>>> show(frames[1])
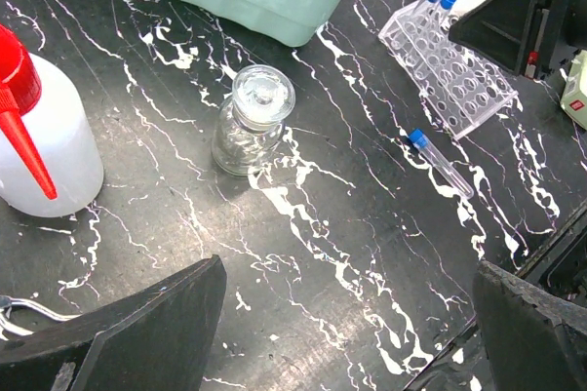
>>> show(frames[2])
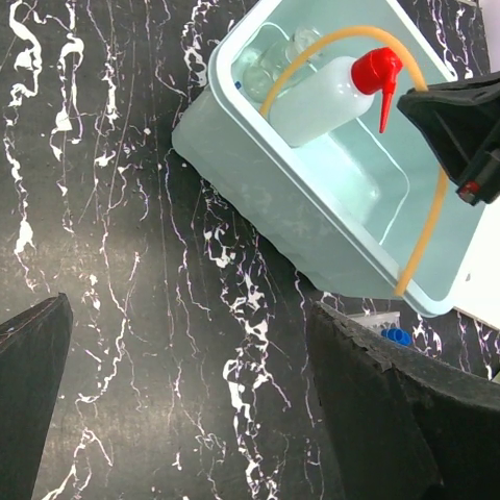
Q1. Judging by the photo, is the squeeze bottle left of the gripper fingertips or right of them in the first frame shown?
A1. left

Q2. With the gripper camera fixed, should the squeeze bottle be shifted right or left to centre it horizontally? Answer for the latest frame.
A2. left

